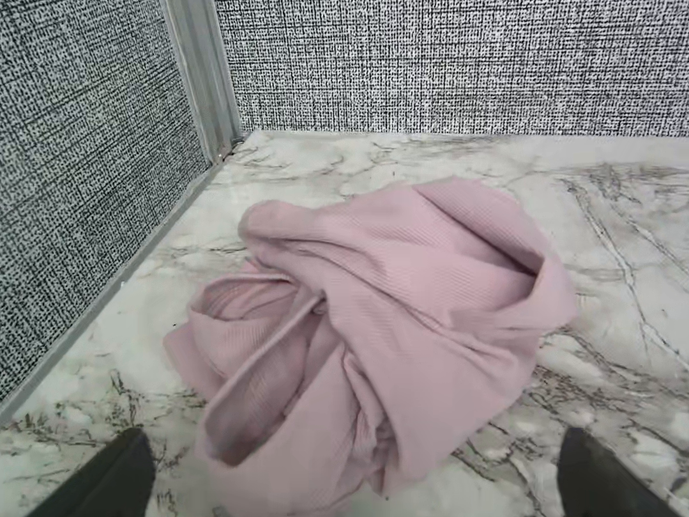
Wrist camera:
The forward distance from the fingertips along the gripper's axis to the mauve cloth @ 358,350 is 0.08 m.
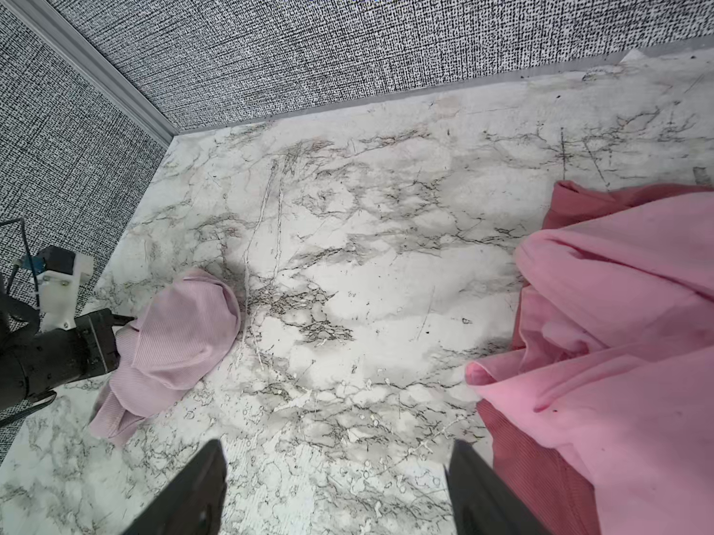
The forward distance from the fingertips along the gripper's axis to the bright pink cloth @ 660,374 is 0.05 m.
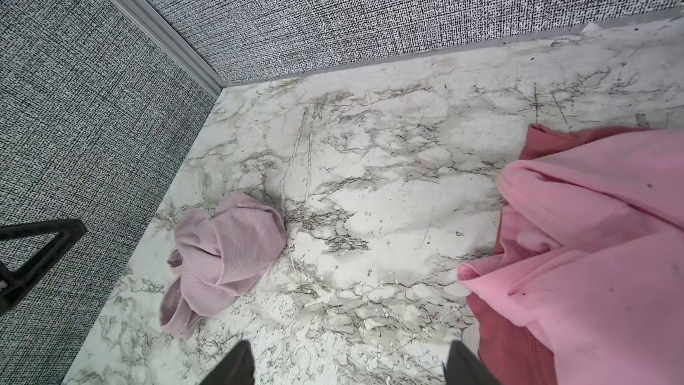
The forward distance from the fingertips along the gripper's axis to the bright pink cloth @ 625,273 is 0.06 m.
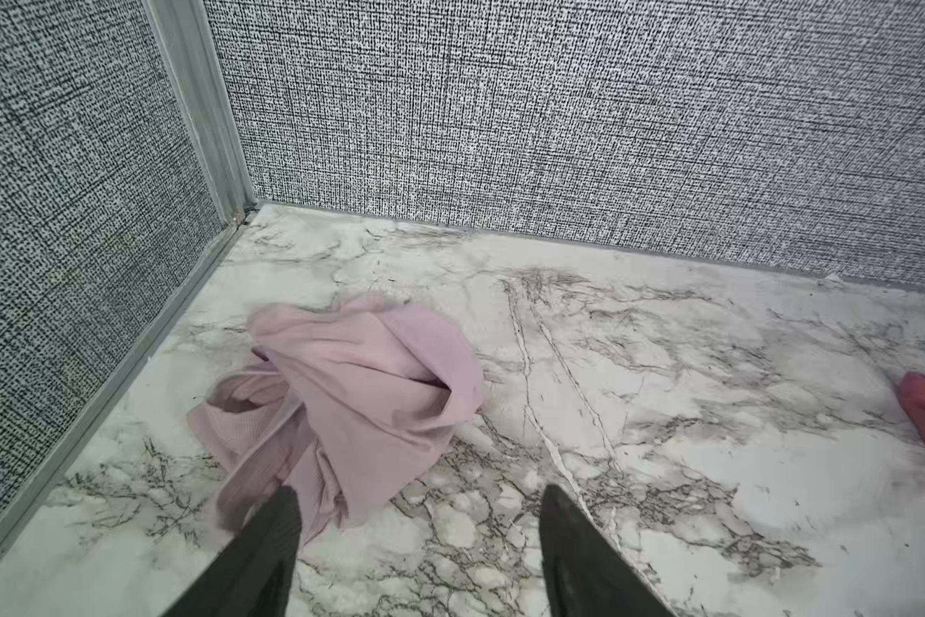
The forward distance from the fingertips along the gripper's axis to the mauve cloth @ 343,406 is 0.13 m.
